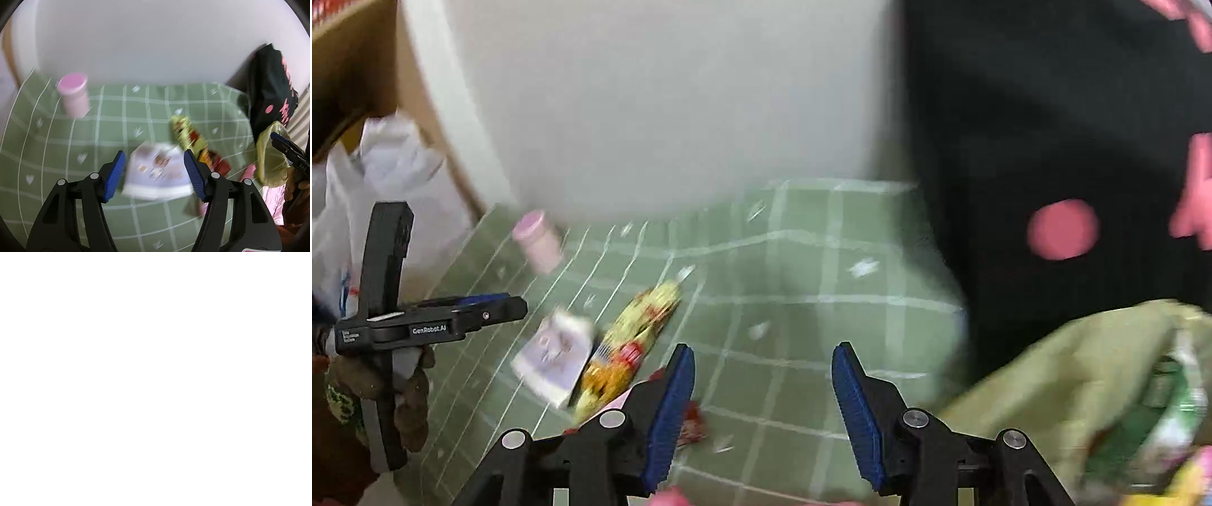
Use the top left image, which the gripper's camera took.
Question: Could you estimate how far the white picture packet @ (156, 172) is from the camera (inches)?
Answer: Its depth is about 6.3 in.

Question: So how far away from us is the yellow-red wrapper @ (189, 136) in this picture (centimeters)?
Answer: 21.8 cm from the camera.

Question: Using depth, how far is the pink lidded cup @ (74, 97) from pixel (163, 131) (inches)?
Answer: roughly 6.7 in

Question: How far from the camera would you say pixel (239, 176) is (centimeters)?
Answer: That's 22.4 cm.

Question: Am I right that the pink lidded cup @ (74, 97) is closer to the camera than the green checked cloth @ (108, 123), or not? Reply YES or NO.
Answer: YES

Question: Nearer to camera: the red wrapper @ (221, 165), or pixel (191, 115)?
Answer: The red wrapper @ (221, 165) is the nearer one.

